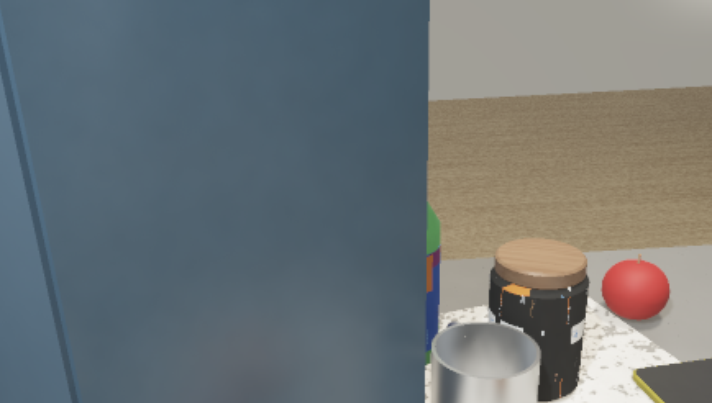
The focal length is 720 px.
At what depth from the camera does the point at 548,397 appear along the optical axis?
60.5 centimetres

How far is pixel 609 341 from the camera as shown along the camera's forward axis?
70.3 centimetres

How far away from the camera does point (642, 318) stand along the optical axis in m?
0.72

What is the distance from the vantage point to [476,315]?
2.482ft

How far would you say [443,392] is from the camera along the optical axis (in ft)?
1.77

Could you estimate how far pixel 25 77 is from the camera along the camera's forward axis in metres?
0.25

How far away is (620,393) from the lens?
2.044ft

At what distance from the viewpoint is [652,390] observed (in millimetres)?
613
